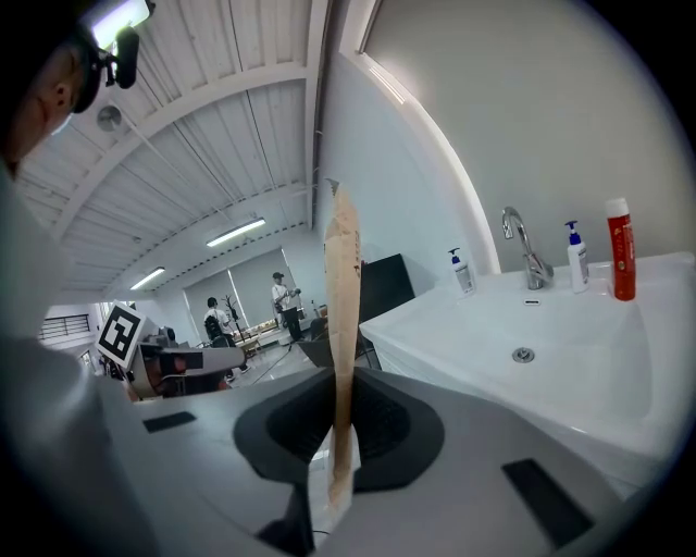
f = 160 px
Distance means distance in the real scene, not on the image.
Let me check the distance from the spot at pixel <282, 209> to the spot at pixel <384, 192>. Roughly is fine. 9 ft
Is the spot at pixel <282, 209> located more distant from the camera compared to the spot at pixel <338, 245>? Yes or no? Yes
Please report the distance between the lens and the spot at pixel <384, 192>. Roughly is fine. 3 ft
